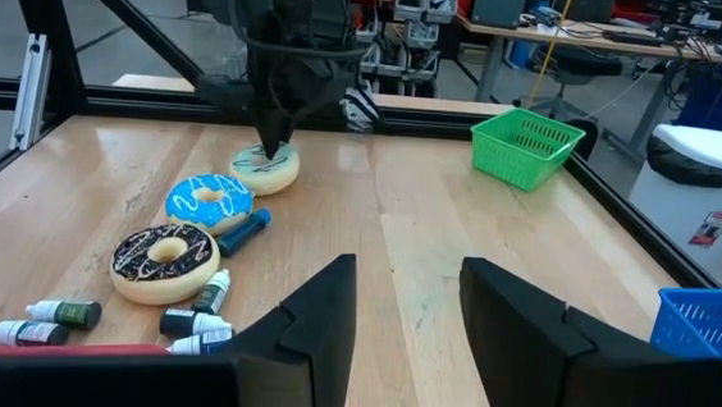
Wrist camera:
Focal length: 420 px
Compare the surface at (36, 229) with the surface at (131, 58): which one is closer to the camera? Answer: surface at (36, 229)
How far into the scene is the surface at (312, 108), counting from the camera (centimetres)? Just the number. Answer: 45.1
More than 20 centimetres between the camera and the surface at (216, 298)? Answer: yes
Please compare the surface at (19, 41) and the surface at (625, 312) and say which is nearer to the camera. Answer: surface at (625, 312)
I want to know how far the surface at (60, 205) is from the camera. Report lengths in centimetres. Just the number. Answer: 41.8
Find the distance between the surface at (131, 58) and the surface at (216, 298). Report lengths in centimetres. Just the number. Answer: 323.3
